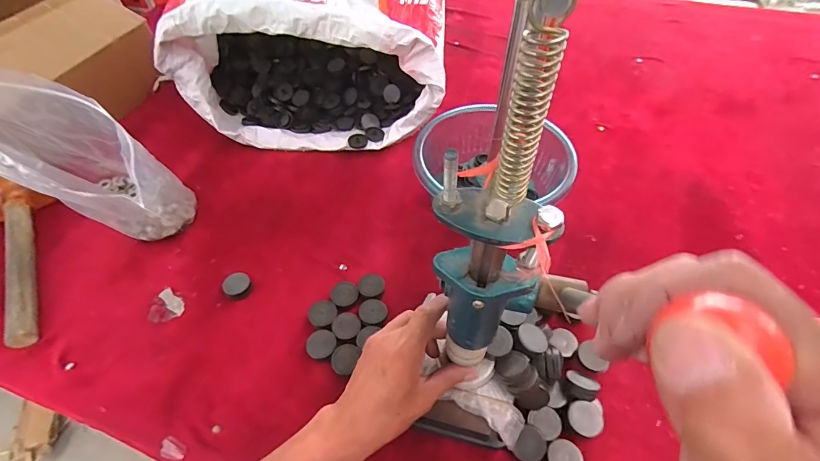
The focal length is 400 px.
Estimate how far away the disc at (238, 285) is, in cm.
50.5
